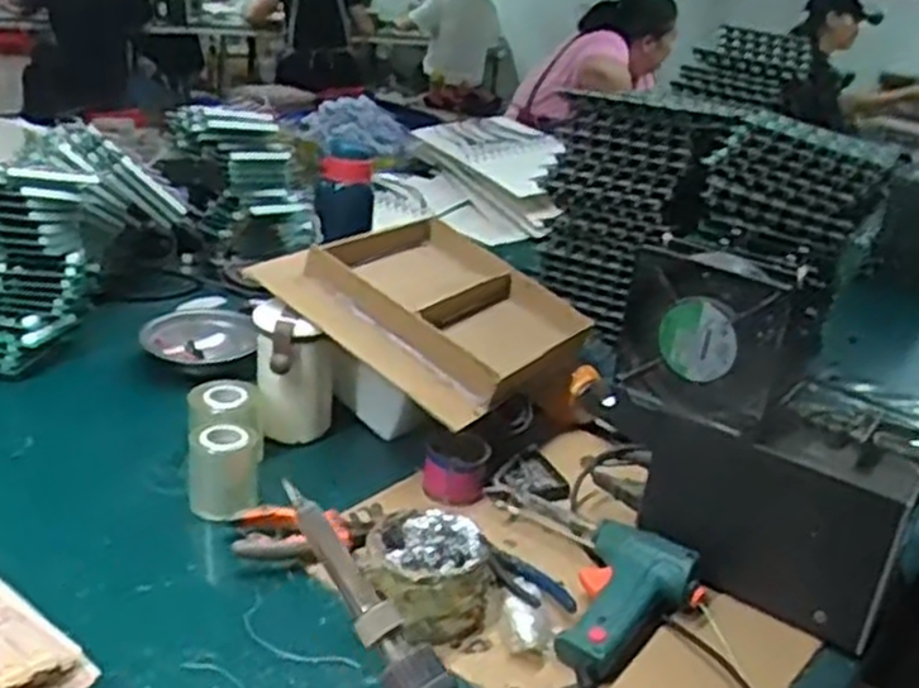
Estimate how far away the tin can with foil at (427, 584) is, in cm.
66.6
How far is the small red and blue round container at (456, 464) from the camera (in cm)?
81.6
